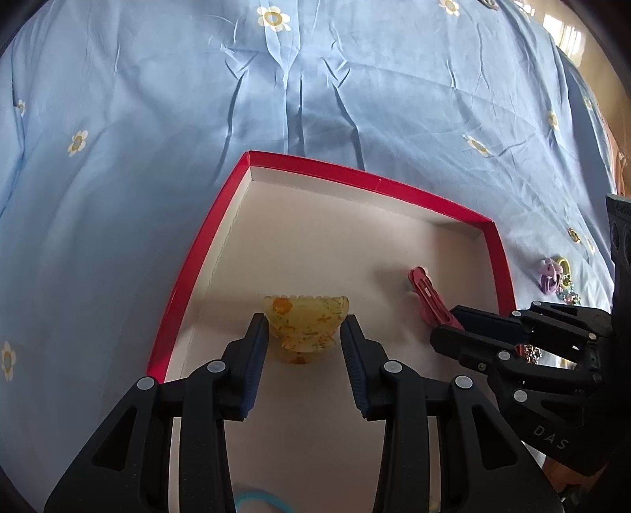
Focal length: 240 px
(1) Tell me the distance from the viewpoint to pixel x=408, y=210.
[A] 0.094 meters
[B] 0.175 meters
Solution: B
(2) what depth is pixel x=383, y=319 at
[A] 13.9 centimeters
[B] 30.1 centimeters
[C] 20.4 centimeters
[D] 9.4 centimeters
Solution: A
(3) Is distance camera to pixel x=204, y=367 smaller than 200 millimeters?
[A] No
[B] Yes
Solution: B
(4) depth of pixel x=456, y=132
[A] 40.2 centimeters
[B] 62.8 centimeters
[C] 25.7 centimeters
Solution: C
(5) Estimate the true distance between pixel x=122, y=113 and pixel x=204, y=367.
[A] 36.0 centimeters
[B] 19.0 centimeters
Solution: A
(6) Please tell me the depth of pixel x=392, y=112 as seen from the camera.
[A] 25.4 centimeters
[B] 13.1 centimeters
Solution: A
